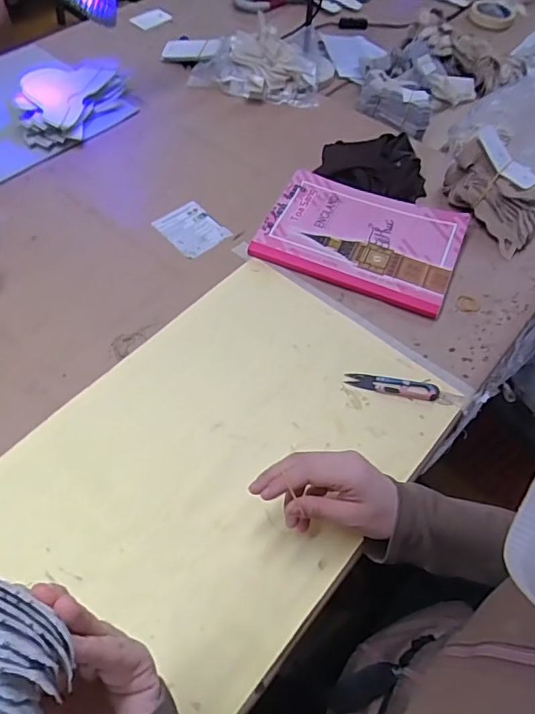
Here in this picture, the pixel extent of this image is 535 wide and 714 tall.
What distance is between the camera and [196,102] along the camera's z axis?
857 mm

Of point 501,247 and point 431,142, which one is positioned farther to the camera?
point 431,142

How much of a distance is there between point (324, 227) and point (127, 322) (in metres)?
0.283

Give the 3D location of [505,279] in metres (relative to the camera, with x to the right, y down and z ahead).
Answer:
(0.307, -0.100, 0.662)

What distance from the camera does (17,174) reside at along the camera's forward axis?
29.09 inches

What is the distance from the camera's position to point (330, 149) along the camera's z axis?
2.469 feet

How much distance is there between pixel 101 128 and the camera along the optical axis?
793 mm

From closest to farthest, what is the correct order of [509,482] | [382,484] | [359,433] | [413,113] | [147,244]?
1. [382,484]
2. [359,433]
3. [147,244]
4. [413,113]
5. [509,482]

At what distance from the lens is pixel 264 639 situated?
16.71 inches

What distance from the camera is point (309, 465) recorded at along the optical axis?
42.3cm

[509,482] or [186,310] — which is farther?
[509,482]

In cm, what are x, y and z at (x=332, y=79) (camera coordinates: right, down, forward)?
(12.3, -52.8, 97.4)

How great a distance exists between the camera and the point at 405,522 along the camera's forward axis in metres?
0.433

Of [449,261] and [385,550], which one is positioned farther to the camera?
[449,261]

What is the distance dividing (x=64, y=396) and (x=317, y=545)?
296 millimetres

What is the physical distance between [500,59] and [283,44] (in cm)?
42.6

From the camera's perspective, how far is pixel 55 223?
2.203 ft

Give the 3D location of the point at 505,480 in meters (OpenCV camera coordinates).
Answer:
(0.534, 0.277, 1.147)

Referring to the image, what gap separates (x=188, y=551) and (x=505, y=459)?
2.878 feet

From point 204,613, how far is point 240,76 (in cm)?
81.8

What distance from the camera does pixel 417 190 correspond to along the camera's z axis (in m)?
0.740

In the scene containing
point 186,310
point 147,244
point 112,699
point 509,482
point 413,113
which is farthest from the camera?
point 509,482

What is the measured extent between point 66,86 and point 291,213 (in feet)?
1.369
